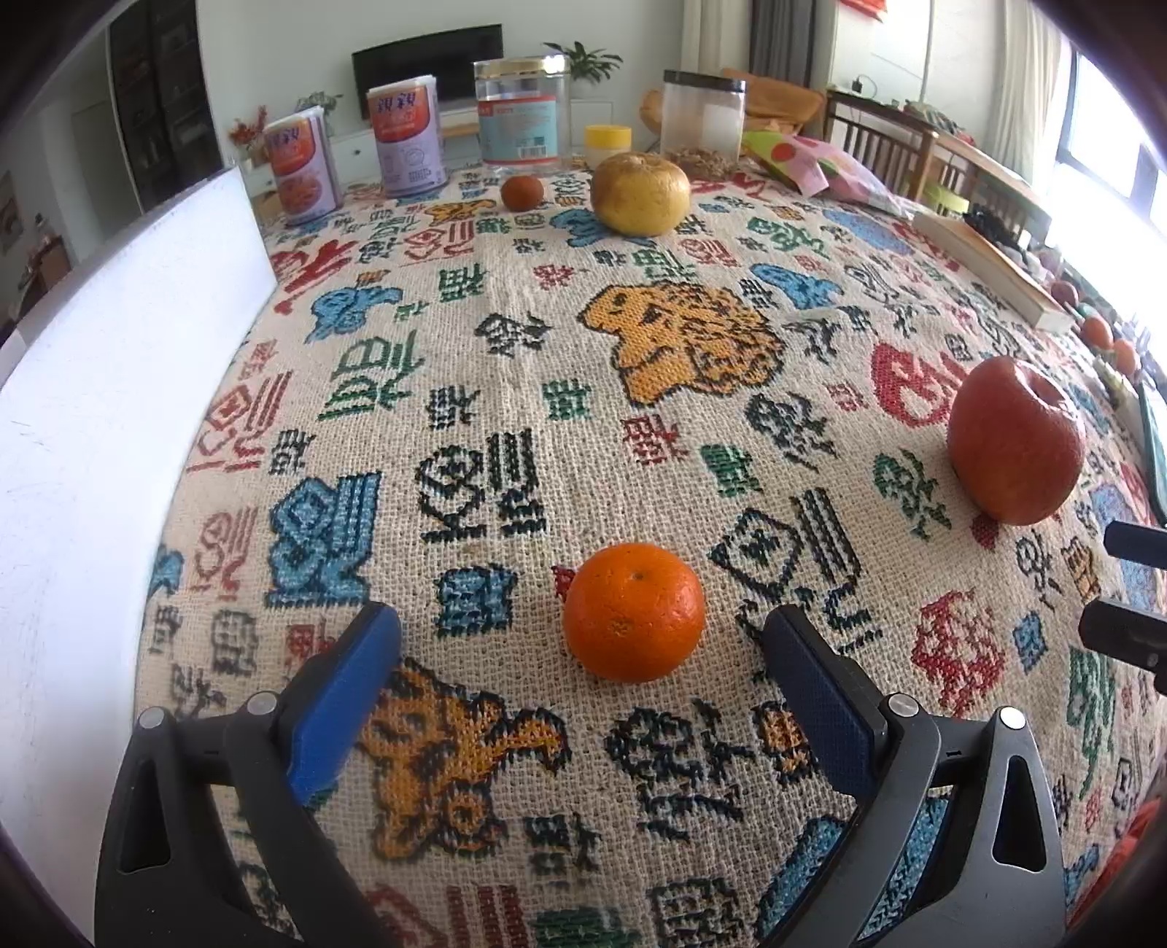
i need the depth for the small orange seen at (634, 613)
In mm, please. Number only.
92
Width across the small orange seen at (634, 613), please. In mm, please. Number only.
32
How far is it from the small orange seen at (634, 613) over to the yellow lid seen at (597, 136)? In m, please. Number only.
0.442
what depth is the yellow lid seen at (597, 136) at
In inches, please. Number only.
13.5
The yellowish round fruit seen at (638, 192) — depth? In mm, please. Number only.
226
